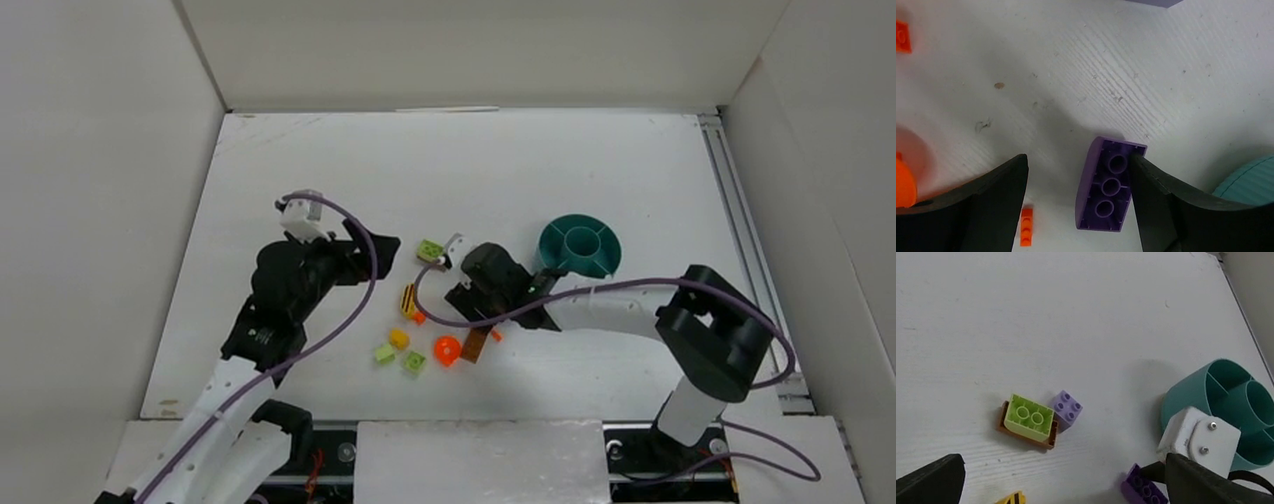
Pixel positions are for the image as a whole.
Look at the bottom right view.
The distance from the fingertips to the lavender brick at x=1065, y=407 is 233 mm.
